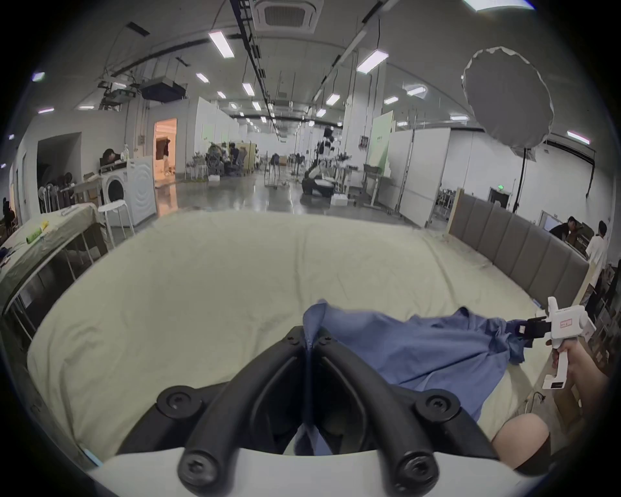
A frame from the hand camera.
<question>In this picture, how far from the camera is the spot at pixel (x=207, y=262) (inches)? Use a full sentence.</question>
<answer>In camera coordinates, the spot at pixel (x=207, y=262) has a depth of 19.5 inches.</answer>
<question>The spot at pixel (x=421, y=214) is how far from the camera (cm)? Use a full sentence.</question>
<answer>The depth of the spot at pixel (x=421, y=214) is 275.7 centimetres.</answer>
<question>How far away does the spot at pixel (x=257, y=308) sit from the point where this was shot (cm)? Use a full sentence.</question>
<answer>The z-distance from the camera to the spot at pixel (x=257, y=308) is 37.2 centimetres.</answer>
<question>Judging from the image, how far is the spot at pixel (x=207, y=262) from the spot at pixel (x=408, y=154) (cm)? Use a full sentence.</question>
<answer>Measured in 3D, the distance from the spot at pixel (x=207, y=262) to the spot at pixel (x=408, y=154) is 384.8 centimetres.</answer>
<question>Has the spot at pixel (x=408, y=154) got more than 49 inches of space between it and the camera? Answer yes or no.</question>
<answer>Yes</answer>
